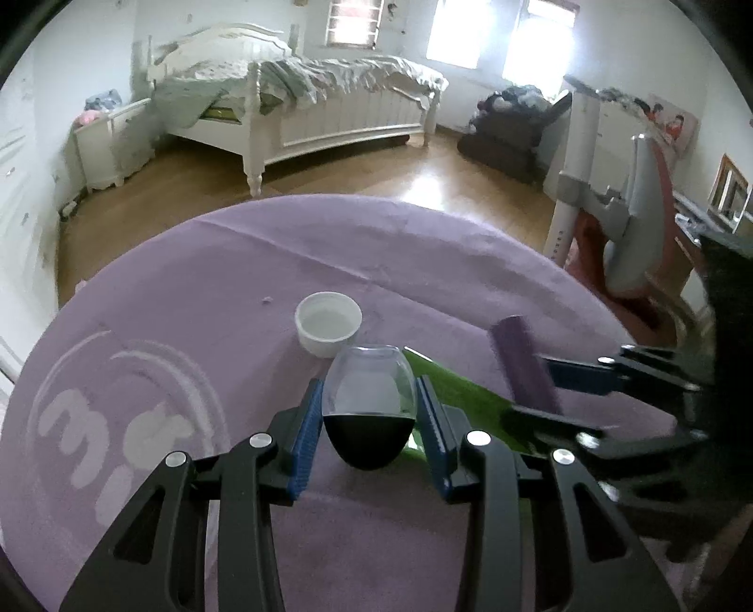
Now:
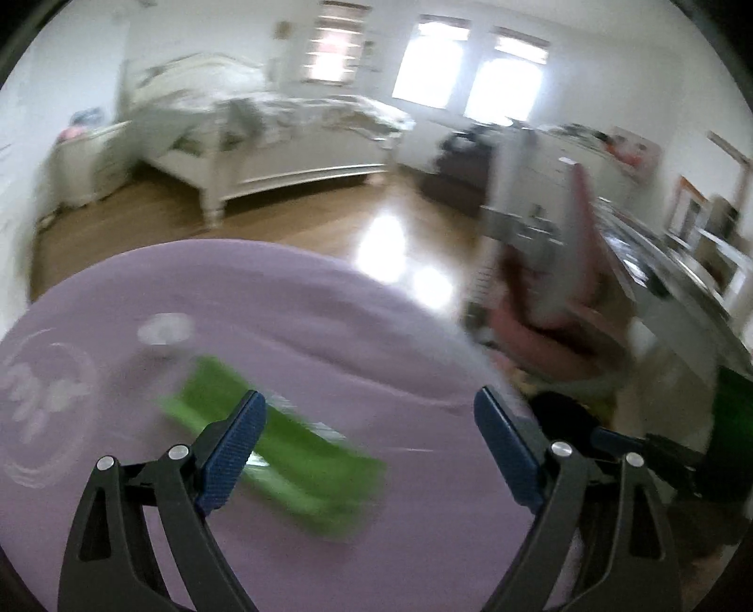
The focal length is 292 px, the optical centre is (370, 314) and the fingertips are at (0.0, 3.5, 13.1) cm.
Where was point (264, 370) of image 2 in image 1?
[471, 363]
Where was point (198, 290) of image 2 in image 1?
[340, 258]
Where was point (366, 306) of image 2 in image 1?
[533, 277]
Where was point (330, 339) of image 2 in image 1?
[515, 315]
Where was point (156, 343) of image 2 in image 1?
[327, 338]
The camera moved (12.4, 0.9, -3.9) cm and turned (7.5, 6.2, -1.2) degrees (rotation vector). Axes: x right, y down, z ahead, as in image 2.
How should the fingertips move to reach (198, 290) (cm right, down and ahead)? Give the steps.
In image 1: (340, 258)
Lens distortion: too large to triangulate
Depth ≈ 24.9 cm
Right of the camera ≈ -16.8 cm
Down from the camera ≈ -2.4 cm
Offset = (right, down, depth) - fingertips = (-16.8, -2.4, 24.9) - (0.0, 3.5, 13.1) = (-16.8, -5.9, 11.8) cm
Between the fingers? no
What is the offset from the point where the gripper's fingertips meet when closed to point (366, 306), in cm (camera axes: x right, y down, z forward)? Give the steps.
In image 1: (533, 277)
Lens distortion: too large to triangulate
Depth ≈ 28.4 cm
Right of the camera = (x - centre x) × depth / focal length = (366 - 370) × 28.4 / 292 = -0.4 cm
Down from the camera = (y - centre y) × depth / focal length = (306 - 314) × 28.4 / 292 = -0.8 cm
Offset = (right, down, depth) - fingertips = (-0.4, -0.8, 28.4) - (0.0, 3.5, 13.1) = (-0.4, -4.3, 15.3) cm
Between the fingers? no
